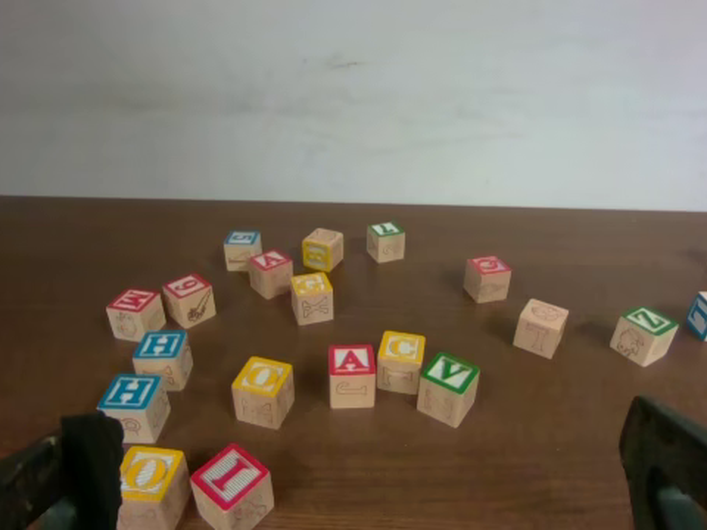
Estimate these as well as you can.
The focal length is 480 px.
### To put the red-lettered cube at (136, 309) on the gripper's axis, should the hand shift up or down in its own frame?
down

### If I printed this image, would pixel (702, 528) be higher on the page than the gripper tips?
no

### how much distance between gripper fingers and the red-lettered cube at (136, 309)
318 mm

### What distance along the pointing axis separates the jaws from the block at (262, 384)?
165 mm

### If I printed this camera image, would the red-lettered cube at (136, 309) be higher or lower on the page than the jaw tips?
higher

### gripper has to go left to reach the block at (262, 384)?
yes

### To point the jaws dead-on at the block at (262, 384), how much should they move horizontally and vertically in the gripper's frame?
left 58 mm, down 126 mm

